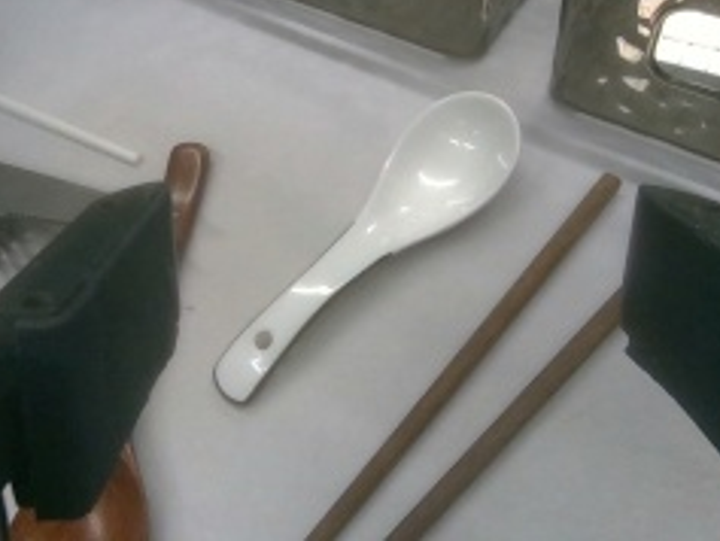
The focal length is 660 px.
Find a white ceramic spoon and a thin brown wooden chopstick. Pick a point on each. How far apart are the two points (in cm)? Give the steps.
White ceramic spoon: at (451, 165), depth ≈ 24.8 cm
Thin brown wooden chopstick: at (508, 308), depth ≈ 21.1 cm
Difference across the image ≈ 4.8 cm
Depth difference = 24.8 - 21.1 = 3.7 cm
Total distance = sqrt(difference across the image^2 + depth difference^2) = sqrt(4.8^2 + 3.7^2) = 6.1 cm
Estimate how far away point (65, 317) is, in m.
0.065
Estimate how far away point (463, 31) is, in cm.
26.8
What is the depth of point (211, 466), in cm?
19.5
